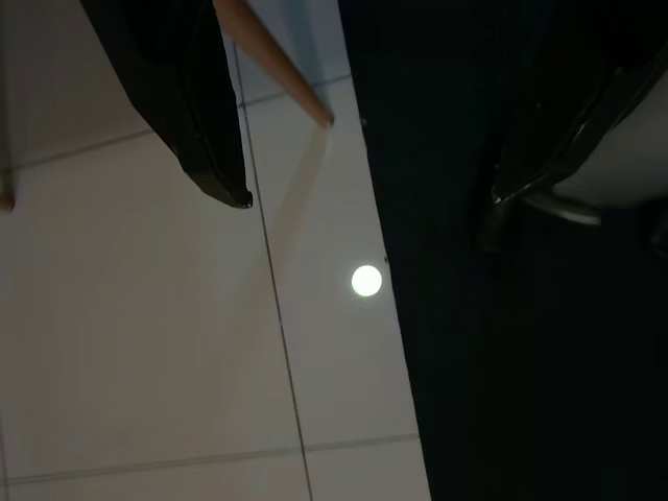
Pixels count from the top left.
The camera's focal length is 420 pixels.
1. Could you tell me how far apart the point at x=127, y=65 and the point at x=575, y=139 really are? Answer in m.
It comes to 0.076m.
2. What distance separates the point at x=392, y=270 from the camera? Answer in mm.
Depth: 663mm.
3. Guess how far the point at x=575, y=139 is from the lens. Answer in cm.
Somewhere near 7.6cm.
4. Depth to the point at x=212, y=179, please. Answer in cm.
Looks like 8.6cm.
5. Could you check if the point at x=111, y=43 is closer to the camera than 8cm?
yep
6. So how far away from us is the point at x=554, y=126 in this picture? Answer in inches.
It's roughly 3.1in from the lens.
